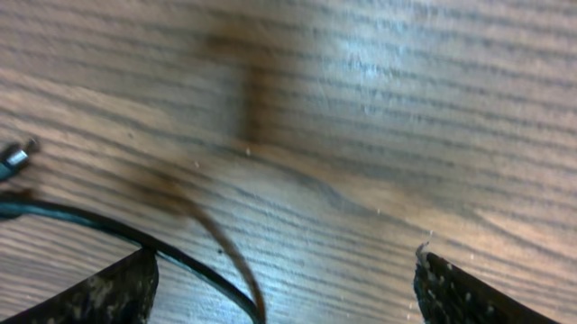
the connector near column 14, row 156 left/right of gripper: Left
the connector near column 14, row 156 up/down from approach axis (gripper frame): Up 3cm
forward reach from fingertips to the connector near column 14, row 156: 2cm
